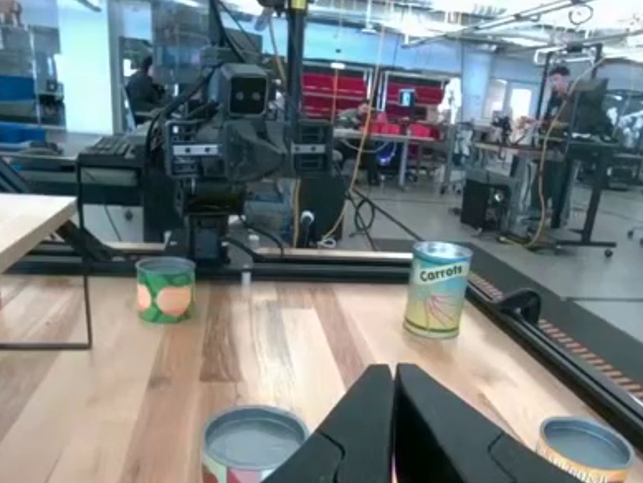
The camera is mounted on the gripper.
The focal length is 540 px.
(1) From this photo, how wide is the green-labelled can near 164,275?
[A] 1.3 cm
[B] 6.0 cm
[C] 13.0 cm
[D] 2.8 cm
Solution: B
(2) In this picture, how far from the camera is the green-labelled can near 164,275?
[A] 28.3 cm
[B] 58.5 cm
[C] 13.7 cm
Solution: B
